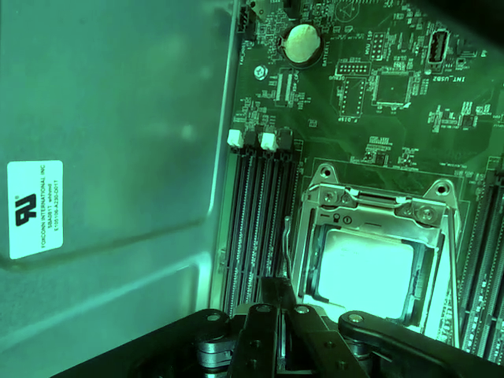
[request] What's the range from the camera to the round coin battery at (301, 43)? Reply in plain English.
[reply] Estimated at 163mm.
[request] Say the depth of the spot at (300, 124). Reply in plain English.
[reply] It's 172mm away.
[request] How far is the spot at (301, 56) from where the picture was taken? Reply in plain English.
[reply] Depth: 163mm.
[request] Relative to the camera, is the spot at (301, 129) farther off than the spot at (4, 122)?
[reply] yes
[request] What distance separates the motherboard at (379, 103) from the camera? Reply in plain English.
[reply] Its depth is about 155mm.
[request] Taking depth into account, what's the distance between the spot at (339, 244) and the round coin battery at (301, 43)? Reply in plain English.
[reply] Roughly 107mm in a straight line.
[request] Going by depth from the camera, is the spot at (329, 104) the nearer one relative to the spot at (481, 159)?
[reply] no
